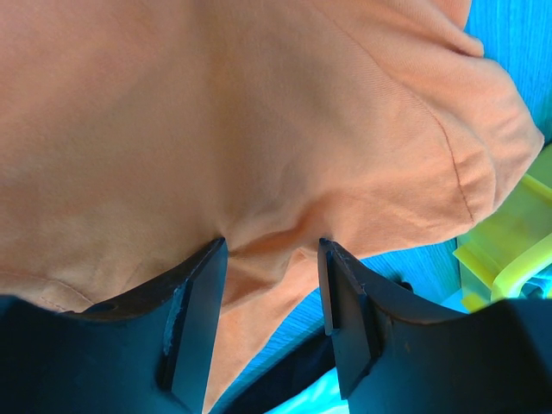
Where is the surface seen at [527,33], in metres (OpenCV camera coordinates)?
(0.115, -0.080, 0.154)

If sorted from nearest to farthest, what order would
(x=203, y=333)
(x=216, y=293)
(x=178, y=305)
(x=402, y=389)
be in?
1. (x=402, y=389)
2. (x=178, y=305)
3. (x=203, y=333)
4. (x=216, y=293)

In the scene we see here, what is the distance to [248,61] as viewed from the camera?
0.10m

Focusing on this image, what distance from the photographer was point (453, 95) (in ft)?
0.45

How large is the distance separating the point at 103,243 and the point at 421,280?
0.27m

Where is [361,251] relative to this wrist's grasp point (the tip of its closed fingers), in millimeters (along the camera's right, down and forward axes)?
(45, 5, 20)

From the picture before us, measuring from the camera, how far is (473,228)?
23.4cm

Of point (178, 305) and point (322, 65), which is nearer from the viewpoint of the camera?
point (178, 305)

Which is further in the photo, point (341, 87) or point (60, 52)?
point (341, 87)

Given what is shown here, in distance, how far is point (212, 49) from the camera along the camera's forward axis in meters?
0.10

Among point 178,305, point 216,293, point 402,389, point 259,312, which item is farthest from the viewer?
point 259,312

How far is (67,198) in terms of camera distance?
10.5cm

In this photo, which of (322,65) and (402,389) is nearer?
(402,389)

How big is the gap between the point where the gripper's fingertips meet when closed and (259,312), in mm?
45

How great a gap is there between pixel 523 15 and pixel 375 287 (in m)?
0.14

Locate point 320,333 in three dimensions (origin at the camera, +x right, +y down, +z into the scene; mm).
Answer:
(35, 102, 270)

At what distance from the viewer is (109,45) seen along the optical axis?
8.5cm

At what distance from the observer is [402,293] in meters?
0.09

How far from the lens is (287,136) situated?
0.407 feet

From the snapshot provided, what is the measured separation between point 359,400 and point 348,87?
9.8cm

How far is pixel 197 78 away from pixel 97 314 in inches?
2.77

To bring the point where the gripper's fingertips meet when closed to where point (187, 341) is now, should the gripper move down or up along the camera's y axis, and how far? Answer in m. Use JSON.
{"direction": "down", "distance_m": 0.018}

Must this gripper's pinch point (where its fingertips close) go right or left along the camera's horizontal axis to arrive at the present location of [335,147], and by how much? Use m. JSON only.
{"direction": "right", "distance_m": 0.026}

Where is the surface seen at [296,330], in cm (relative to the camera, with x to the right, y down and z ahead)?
(1.4, 9.4, 25.4)

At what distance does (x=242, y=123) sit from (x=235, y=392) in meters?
0.24

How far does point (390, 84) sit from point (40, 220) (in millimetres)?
128

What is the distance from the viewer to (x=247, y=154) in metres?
0.12
